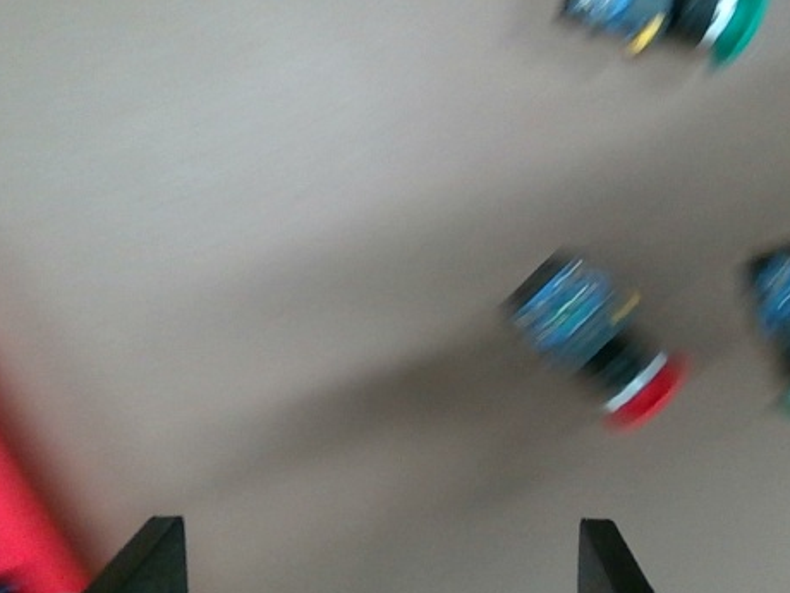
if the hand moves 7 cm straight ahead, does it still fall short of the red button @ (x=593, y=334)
Yes.

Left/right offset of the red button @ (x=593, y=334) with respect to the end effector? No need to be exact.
8 cm right.

